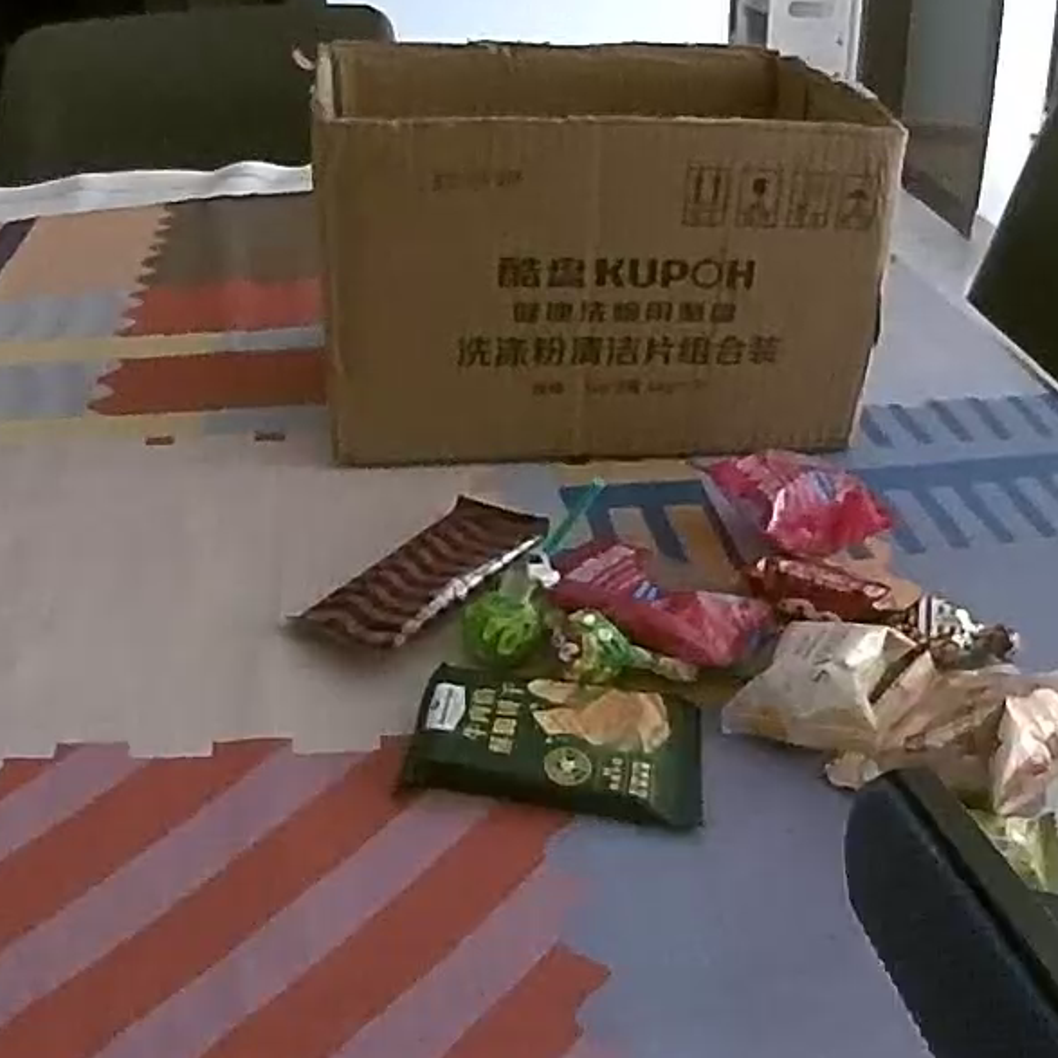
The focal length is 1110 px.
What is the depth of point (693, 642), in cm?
34.0
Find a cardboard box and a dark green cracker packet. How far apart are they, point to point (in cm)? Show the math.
Cardboard box: at (577, 255), depth ≈ 41.3 cm
Dark green cracker packet: at (496, 734), depth ≈ 32.0 cm
Difference across the image ≈ 16.4 cm
Depth difference = 41.3 - 32.0 = 9.3 cm
Straight-line distance = √(difference across the image² + depth difference²) = √(16.4² + 9.3²) = 18.9 cm
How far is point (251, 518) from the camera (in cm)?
44.0
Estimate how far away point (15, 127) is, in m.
0.94
